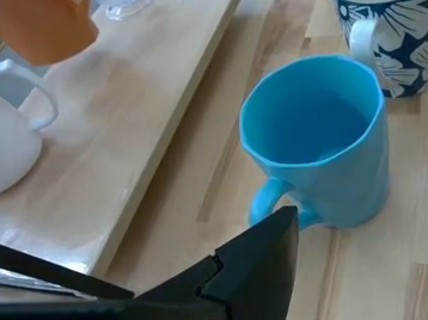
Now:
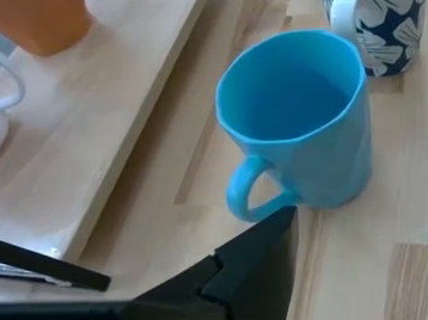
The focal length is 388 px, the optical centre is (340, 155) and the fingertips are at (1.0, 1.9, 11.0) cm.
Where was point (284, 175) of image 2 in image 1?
[305, 197]
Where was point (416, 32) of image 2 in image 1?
out of view
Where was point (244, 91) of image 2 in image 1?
[266, 115]
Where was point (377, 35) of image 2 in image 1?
[394, 58]
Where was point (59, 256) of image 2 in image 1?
[87, 271]
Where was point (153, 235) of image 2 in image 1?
[176, 252]
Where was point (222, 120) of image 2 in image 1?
[246, 143]
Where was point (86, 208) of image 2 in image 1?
[113, 224]
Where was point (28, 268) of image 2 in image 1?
[56, 282]
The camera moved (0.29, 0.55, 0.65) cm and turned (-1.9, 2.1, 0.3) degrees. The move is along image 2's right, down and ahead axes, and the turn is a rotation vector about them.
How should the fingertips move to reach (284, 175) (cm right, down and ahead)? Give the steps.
Same point in image 1: (305, 197)
Lens distortion: small
Without the rotation = (305, 197) rotated by (1.9, -2.1, -0.3) degrees = (291, 184)
Shift in y = 184 - 175 = 9 px, too small to triangulate
Estimated depth: about 22.7 cm
Right of the camera = (x - centre x) * depth / focal length = (284 - 340) * 22.7 / 388 = -3.3 cm
Down from the camera = (y - centre y) * depth / focal length = (175 - 155) * 22.7 / 388 = 1.2 cm
Offset = (right, down, depth) - fingertips = (-3.3, 1.2, 22.7) - (1.0, 1.9, 11.0) = (-4.3, -0.7, 11.7) cm
If I closed now, would that point be between the fingertips? no
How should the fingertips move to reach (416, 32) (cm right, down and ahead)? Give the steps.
Same point in image 1: out of view, so can't triangulate
Estimated depth: about 30.1 cm
Right of the camera = (x - centre x) * depth / focal length = (416 - 340) * 30.1 / 388 = 5.9 cm
Down from the camera = (y - centre y) * depth / focal length = (32 - 155) * 30.1 / 388 = -9.5 cm
Offset = (right, down, depth) - fingertips = (5.9, -9.5, 30.1) - (1.0, 1.9, 11.0) = (4.9, -11.4, 19.1) cm
If I closed now, would that point be between the fingertips? no
